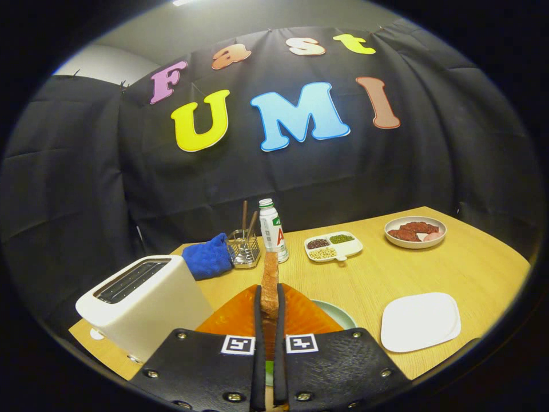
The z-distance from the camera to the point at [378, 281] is 32.6 centimeters.
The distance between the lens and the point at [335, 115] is 63.3 centimeters.
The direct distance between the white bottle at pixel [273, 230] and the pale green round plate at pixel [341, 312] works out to 30.1 centimeters.
